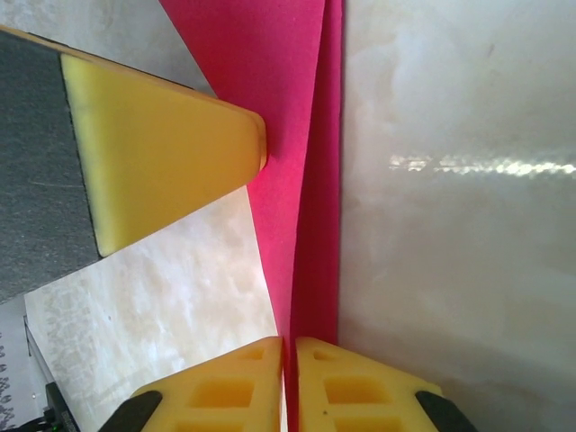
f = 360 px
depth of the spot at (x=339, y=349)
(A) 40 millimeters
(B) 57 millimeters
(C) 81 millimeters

C

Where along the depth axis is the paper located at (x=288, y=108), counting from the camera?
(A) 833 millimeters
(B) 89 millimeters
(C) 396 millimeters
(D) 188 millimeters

B

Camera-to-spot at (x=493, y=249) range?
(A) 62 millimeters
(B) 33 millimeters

A

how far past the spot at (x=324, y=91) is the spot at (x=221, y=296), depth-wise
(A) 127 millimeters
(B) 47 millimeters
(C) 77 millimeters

B

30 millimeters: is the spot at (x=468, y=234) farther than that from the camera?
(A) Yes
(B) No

A

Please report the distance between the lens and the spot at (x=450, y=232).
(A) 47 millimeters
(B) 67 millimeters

B

